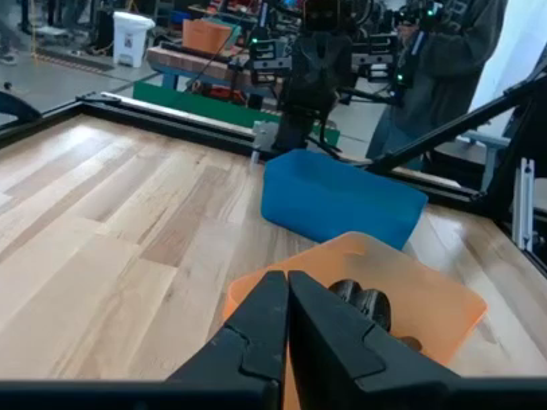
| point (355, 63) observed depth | 56 centimeters. |
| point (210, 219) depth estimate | 51 centimeters. |
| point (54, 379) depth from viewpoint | 26 centimeters. |
